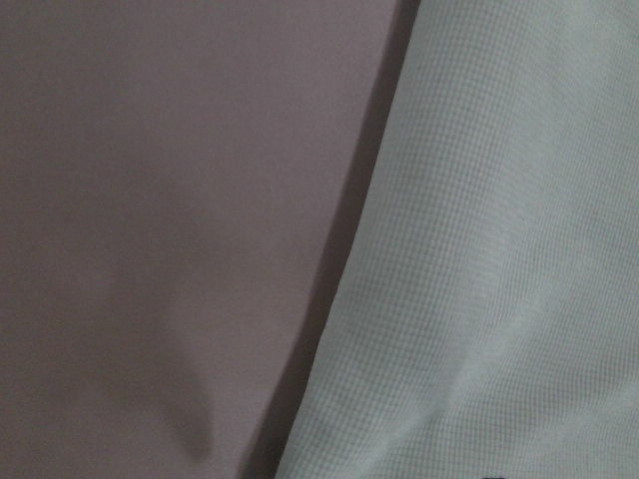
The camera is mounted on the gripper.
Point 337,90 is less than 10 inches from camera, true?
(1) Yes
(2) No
1
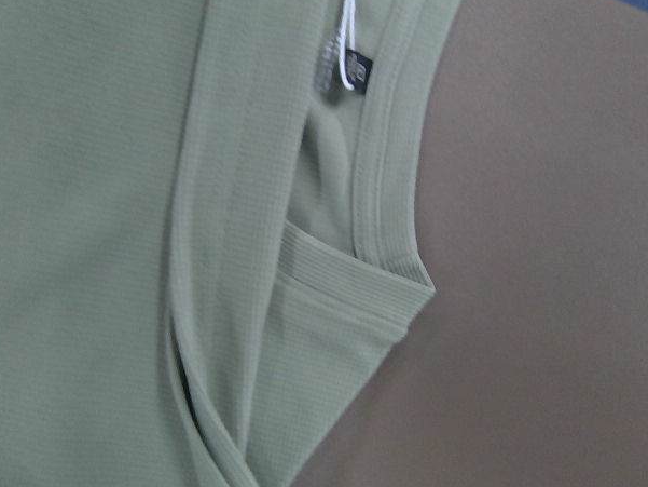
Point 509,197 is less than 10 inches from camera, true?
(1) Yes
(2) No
1
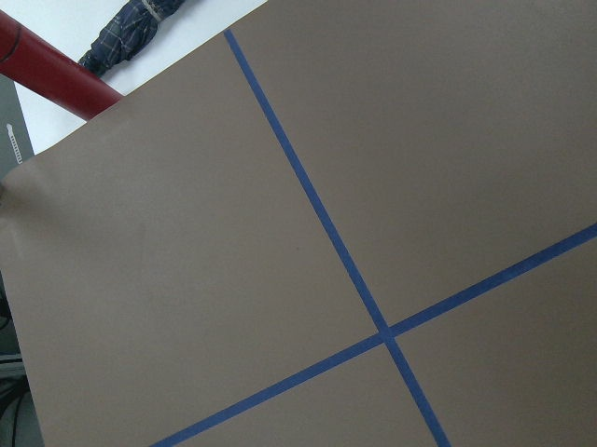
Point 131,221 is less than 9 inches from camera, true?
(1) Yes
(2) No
2
